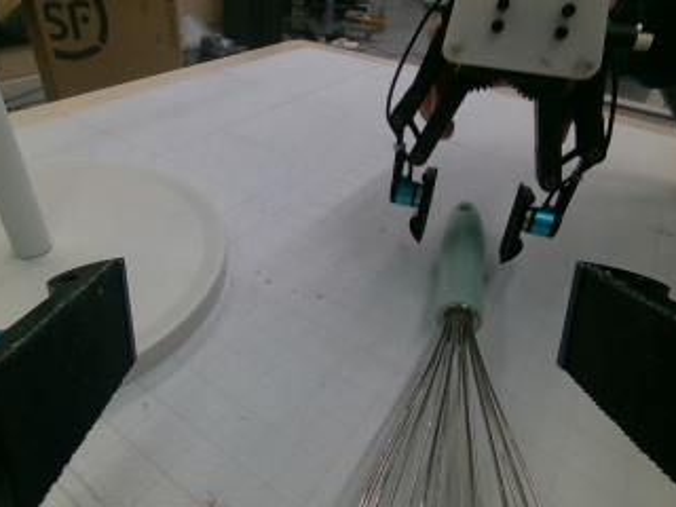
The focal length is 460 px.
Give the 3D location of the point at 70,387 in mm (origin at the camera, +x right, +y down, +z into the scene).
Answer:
(-43, 22, 71)

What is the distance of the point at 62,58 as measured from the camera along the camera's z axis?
1.636m

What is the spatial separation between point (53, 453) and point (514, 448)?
17.8cm

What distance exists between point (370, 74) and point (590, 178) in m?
0.310

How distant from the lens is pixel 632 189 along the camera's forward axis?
409mm

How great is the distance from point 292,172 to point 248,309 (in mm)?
158

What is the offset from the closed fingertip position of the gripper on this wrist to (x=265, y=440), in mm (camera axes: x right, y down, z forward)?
(-29, 67, 65)

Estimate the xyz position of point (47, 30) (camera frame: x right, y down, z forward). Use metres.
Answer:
(-1.050, -0.808, 1.564)

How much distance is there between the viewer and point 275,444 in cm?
17.8

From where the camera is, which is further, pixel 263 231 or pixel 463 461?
pixel 263 231

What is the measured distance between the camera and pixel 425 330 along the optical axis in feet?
0.790

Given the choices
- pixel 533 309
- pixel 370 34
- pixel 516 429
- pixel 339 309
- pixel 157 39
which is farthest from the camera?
pixel 370 34

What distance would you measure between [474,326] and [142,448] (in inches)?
6.02

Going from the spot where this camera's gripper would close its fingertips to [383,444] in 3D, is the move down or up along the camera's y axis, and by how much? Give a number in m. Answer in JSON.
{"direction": "down", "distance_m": 0.069}

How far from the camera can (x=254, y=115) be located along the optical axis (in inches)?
17.84

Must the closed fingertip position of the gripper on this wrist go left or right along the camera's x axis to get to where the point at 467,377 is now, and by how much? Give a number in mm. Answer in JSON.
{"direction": "right", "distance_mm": 59}

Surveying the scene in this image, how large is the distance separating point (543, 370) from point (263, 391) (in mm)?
135

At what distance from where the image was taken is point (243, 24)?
322.5 cm

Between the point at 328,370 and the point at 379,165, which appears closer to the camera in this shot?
the point at 328,370

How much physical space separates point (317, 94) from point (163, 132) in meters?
0.197

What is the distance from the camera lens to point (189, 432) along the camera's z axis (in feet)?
0.581

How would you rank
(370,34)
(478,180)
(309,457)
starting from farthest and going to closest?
1. (370,34)
2. (478,180)
3. (309,457)

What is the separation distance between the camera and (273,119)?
44.8 cm

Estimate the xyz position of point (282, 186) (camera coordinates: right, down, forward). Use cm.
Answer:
(-4.3, -5.0, 34.2)

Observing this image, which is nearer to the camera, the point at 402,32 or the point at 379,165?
the point at 379,165

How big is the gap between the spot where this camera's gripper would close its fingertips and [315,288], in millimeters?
143

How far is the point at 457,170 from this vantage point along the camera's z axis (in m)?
0.401
